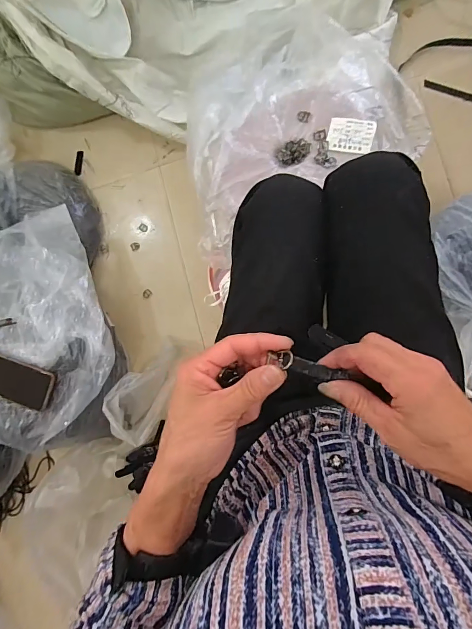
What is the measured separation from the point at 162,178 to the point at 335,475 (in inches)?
30.49

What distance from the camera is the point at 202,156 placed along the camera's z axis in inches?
24.05

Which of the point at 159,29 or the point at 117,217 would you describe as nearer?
the point at 159,29

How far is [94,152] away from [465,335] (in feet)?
2.995

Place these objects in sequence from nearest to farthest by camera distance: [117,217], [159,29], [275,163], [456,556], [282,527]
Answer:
[456,556], [282,527], [275,163], [159,29], [117,217]

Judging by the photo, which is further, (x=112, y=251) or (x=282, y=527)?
(x=112, y=251)

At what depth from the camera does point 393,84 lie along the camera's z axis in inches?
25.46

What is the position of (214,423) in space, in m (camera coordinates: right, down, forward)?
(-0.015, 0.076, 0.240)

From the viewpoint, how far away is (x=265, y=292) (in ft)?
1.233

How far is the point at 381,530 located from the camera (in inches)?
8.07

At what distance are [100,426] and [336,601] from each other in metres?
0.666

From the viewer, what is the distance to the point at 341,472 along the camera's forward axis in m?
0.291

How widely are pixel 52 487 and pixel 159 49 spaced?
91.6cm

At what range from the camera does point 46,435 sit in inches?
25.81

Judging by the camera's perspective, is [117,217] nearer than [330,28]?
No

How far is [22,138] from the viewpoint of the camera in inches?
35.81

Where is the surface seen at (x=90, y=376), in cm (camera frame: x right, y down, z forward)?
(-28.9, 12.3, 68.4)

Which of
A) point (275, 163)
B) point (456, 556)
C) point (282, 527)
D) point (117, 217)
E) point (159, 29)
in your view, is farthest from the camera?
point (117, 217)

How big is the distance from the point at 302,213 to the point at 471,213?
367 millimetres

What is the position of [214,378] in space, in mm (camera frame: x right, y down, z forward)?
(-16, 48, 262)

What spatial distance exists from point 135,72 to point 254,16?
0.265 m

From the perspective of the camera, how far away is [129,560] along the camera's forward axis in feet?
0.818

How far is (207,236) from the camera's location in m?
0.662
